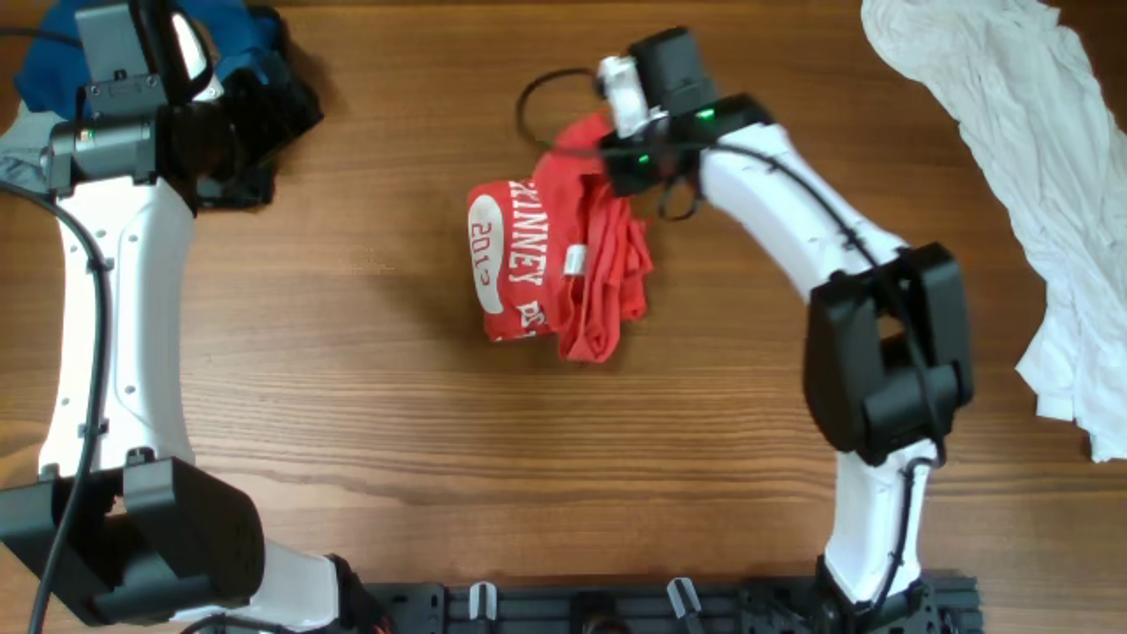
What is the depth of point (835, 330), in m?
0.489
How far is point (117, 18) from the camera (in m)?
0.521
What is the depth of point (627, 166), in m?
0.817
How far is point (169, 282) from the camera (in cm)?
48.5
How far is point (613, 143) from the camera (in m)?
0.809
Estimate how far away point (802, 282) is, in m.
0.562
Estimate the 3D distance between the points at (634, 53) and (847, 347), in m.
0.358
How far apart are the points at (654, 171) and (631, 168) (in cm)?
4.1
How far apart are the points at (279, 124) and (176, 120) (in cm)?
15.2
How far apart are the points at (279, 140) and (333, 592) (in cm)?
37.9
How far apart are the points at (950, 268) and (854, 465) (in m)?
0.153
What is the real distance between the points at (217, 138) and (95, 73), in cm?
9.2
